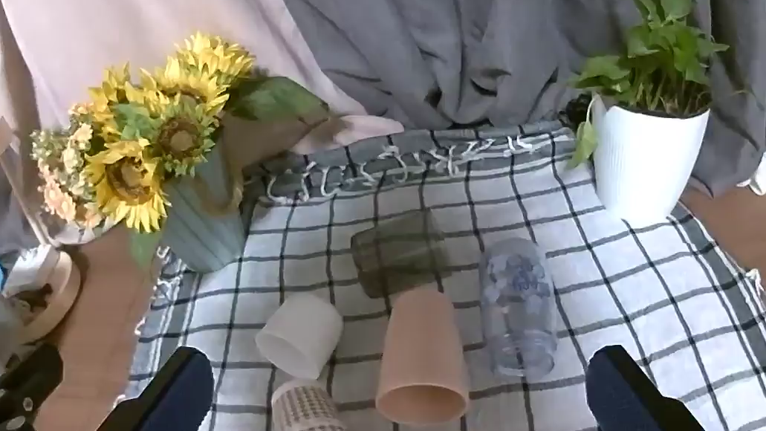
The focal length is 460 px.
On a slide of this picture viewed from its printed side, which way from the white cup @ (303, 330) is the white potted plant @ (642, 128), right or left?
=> right
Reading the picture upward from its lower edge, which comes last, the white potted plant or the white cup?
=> the white potted plant
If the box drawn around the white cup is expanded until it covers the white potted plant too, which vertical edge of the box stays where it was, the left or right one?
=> left
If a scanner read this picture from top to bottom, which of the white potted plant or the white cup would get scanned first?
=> the white potted plant
